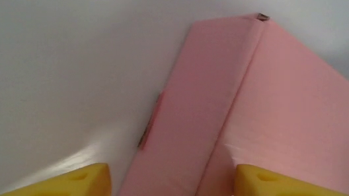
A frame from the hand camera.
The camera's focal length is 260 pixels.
Right now, the box at (200,121) is 22 mm from the gripper tips.
